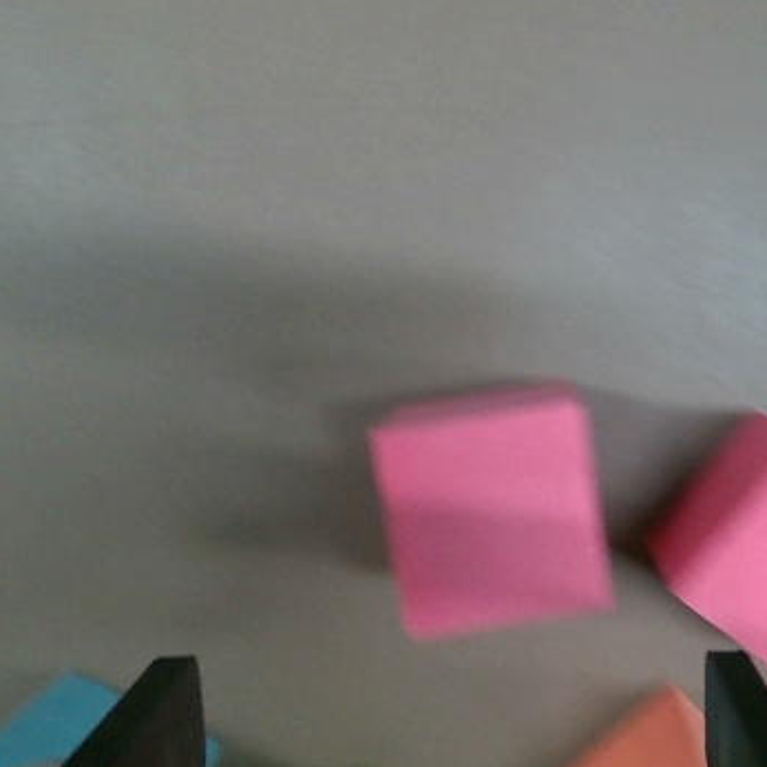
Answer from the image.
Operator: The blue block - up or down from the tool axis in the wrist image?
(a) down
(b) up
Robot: a
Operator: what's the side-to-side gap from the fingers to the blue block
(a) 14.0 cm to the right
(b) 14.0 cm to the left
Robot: b
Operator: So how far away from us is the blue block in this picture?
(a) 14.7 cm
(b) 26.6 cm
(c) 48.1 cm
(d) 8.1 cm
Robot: b
